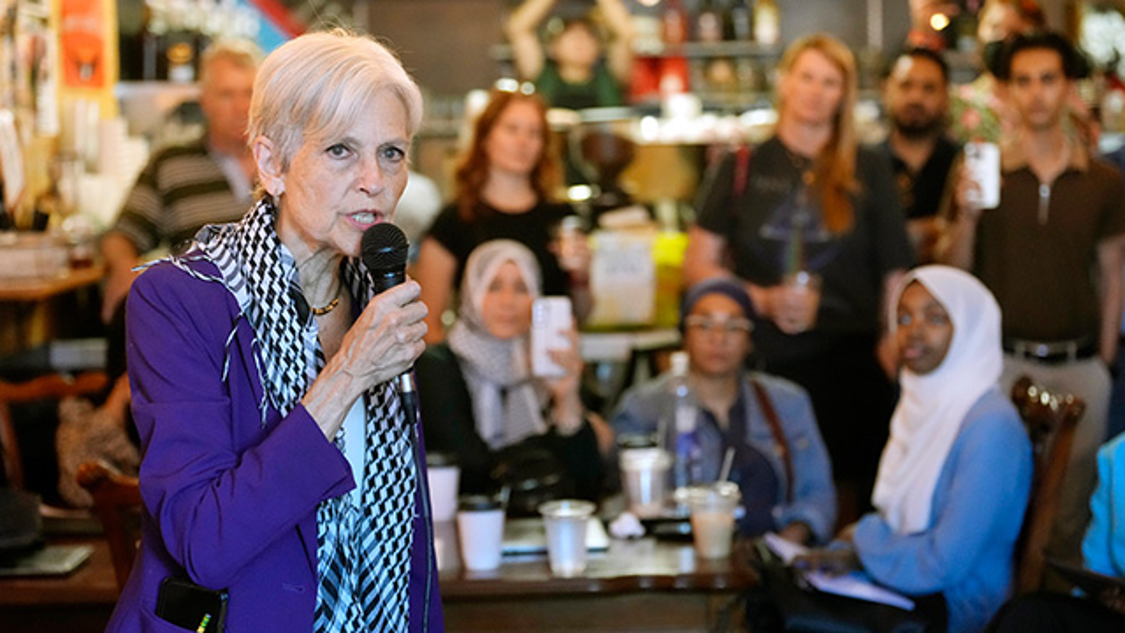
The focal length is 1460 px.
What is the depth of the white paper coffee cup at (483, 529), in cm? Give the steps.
Edges: (482, 495), (476, 572)
True size ≈ 14.9 cm
Size in the image = √((482 - 476)² + (572 - 495)²) = 77 px
Depth = focal length · true size / size in the image = 1460 · 14.9 / 77 = 282.5 cm
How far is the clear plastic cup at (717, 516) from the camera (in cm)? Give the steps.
Edges: (713, 483), (713, 560)
True size ≈ 15.1 cm
Size in the image = 560 - 483 = 77 px
Depth = focal length · true size / size in the image = 1460 · 15.1 / 77 = 286.3 cm
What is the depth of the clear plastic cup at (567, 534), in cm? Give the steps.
Edges: (567, 499), (567, 577)
True size ≈ 14.6 cm
Size in the image = 577 - 499 = 78 px
Depth = focal length · true size / size in the image = 1460 · 14.6 / 78 = 273.3 cm
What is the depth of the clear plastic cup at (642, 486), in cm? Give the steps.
Edges: (645, 447), (645, 518)
True size ≈ 15.5 cm
Size in the image = 518 - 447 = 71 px
Depth = focal length · true size / size in the image = 1460 · 15.5 / 71 = 318.7 cm
